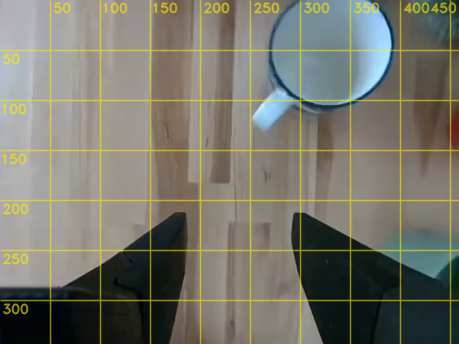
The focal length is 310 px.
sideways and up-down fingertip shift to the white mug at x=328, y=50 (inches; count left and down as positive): (-2.8, -2.4)
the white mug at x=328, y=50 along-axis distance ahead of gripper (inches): 5.6
